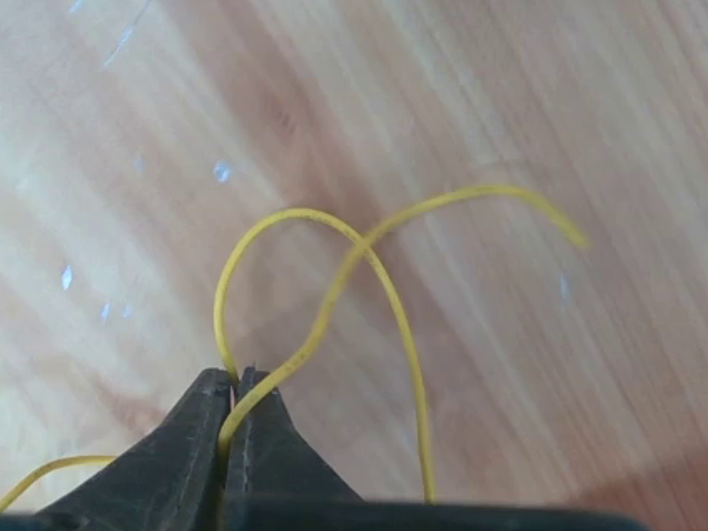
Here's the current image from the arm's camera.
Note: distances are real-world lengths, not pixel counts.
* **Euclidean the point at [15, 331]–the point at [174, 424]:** 6.4 centimetres
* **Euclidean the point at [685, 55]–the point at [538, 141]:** 2.9 centimetres
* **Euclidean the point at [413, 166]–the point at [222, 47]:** 4.3 centimetres
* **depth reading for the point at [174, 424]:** 10.5 centimetres
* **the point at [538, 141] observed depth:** 14.4 centimetres
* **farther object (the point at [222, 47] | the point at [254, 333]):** the point at [254, 333]
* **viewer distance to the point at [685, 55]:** 14.1 centimetres
